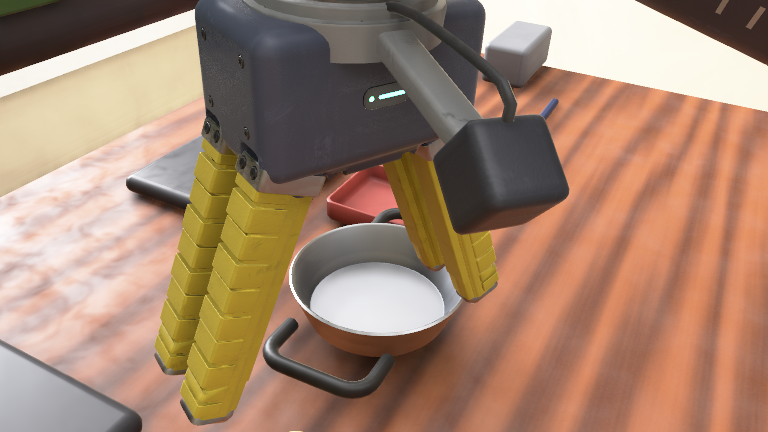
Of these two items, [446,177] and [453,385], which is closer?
[446,177]

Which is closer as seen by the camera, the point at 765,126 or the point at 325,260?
the point at 325,260

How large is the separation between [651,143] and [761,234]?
0.18 m

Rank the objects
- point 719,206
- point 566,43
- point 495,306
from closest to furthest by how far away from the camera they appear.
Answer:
point 495,306
point 719,206
point 566,43

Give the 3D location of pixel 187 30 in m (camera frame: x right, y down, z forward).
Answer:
(-0.730, -0.689, 2.405)

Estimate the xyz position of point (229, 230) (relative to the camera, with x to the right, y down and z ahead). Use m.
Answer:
(-0.054, 0.005, 0.225)

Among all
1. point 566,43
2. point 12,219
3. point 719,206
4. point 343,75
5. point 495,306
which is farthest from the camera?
point 566,43

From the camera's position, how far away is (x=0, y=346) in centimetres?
41.9

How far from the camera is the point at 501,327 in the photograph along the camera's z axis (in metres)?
0.48

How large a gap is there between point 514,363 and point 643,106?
520 millimetres

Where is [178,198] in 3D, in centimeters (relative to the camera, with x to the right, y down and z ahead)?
(-18.5, -1.6, 58.4)

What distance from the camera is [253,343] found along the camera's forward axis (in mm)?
245

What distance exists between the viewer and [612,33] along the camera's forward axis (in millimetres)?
2224

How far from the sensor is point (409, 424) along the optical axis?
1.327 ft

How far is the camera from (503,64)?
33.81 inches

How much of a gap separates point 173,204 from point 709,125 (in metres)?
0.64

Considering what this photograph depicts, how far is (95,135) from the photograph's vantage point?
2.16 metres

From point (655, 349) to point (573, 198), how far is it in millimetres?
206

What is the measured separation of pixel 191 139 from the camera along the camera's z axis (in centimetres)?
71.1

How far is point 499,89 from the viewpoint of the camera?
0.16m

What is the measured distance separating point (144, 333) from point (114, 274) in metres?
0.08

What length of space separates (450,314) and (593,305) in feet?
0.49
